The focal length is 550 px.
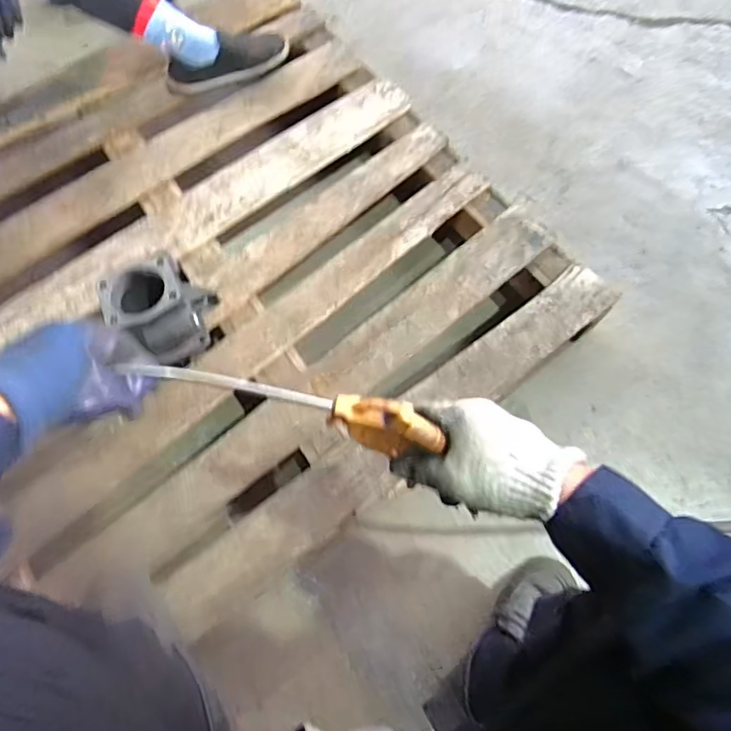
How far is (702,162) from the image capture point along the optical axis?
1.135m

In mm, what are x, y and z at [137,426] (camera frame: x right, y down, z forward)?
(-319, 84, 746)

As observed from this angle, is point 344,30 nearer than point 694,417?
No

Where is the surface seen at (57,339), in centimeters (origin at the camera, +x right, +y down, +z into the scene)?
(-20.5, -1.8, 34.4)

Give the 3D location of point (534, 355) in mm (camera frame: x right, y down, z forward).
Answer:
(239, -18, 811)

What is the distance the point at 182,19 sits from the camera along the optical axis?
35.24 inches

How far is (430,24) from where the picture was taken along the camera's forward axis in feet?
4.156

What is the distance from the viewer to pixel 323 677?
770 millimetres

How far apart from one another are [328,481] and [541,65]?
1062mm

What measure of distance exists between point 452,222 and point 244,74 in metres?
0.475

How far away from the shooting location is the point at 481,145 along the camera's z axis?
1.088 meters

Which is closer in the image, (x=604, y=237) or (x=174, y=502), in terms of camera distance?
(x=174, y=502)

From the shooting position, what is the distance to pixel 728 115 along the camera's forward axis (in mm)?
1186

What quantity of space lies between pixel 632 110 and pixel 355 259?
77.6 centimetres

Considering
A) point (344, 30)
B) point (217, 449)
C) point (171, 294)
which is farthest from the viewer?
point (344, 30)

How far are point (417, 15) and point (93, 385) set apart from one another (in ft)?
4.272

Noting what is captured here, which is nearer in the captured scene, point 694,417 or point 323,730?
point 323,730

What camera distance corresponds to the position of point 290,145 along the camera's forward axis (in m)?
0.934

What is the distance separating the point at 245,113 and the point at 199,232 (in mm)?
277

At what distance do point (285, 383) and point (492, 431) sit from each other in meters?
0.442

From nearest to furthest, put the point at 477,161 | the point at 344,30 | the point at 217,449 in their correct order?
the point at 217,449 → the point at 477,161 → the point at 344,30

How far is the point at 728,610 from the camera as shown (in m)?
0.328

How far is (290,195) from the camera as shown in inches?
40.92
